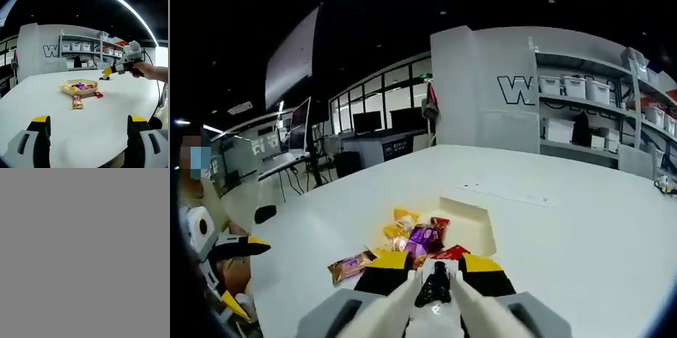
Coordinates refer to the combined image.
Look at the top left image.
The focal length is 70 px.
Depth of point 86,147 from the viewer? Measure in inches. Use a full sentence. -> The depth of point 86,147 is 4 inches.
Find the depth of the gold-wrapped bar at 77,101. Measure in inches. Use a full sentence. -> The gold-wrapped bar at 77,101 lies at roughly 10 inches from the camera.
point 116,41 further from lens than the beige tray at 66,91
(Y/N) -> Y
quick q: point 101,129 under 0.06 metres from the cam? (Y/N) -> N
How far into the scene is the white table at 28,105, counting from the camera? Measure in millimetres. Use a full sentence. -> Along the camera's viewing axis, the white table at 28,105 is 233 millimetres out.
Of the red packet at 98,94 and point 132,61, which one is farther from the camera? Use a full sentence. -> Ranking point 132,61 and the red packet at 98,94 by depth, the farther comes out as the red packet at 98,94.
